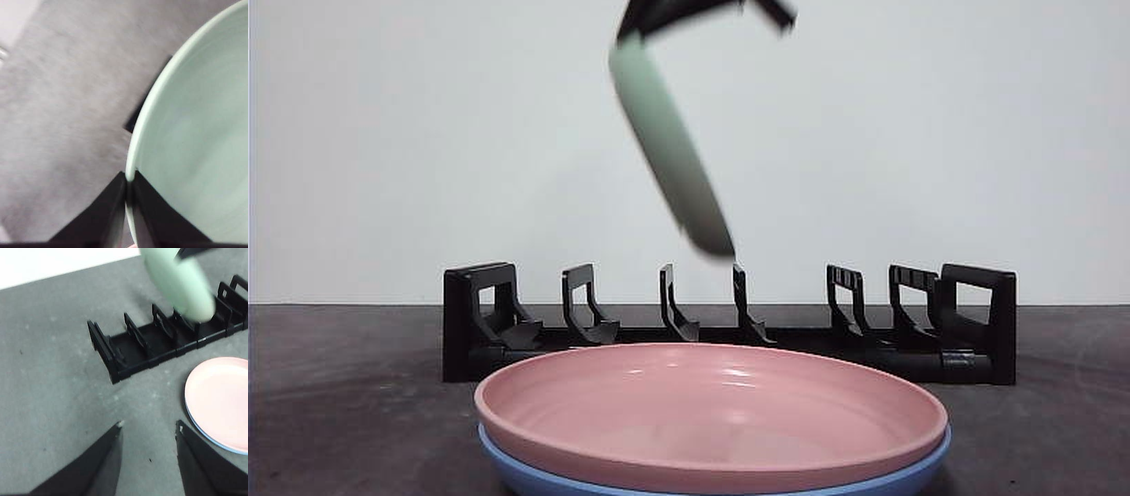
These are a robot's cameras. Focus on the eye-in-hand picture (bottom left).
the pink plate at pixel (239, 403) lateral offset from jaws - 17.4 centimetres to the right
distance, fingertips to the rack at pixel (172, 335) - 41.2 centimetres
forward end effector travel left to the pink plate at pixel (239, 403) - 30.6 centimetres
